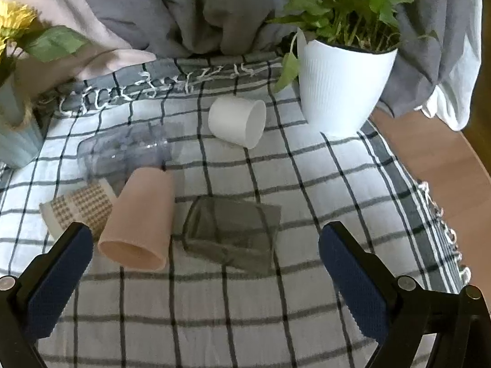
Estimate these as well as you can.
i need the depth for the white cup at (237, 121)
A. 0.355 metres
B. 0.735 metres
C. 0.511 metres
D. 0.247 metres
A
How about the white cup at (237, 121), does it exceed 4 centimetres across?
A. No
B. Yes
B
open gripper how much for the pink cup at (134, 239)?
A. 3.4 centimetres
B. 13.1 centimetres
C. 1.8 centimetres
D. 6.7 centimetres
D
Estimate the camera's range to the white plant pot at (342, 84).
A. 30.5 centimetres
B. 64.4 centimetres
A
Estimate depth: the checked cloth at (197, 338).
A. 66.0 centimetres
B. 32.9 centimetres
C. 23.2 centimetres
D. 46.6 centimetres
C
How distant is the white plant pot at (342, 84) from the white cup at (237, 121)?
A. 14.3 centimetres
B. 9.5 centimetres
A
